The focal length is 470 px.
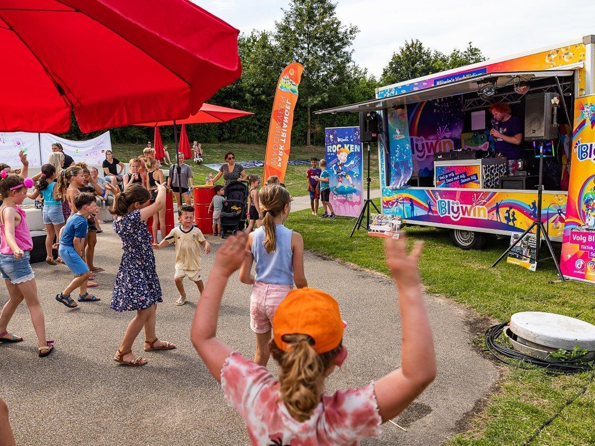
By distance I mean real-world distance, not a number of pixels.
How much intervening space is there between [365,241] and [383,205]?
4.26ft

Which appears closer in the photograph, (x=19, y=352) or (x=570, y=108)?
(x=19, y=352)

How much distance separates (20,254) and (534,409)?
4.61 metres

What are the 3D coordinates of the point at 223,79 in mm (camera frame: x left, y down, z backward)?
(356, -689, -2274)

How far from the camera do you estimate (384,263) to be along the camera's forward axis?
8.44 metres

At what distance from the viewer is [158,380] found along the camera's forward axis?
14.0 ft

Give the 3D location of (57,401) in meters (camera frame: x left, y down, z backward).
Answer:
(1.98, 1.48, -3.92)

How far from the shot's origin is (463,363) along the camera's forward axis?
15.1ft

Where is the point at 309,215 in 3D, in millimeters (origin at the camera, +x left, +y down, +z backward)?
(-348, -222, -14336)

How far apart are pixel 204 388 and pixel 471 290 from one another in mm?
4189

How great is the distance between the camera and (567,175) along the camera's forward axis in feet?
28.9

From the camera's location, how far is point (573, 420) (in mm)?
3475

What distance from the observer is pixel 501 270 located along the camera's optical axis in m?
7.65

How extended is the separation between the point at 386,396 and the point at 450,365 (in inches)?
133

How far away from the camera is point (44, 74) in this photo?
3.15m

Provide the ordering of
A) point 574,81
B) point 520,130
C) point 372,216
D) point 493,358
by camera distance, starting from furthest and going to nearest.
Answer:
point 372,216 > point 520,130 > point 574,81 > point 493,358

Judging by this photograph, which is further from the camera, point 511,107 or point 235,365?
point 511,107

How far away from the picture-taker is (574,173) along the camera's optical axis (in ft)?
23.7

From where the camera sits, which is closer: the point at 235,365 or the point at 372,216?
the point at 235,365

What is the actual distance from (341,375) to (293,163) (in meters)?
26.5

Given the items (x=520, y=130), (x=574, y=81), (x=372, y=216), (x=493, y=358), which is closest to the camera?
(x=493, y=358)

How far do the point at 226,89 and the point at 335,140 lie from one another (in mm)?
22463

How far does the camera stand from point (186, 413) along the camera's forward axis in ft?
12.2
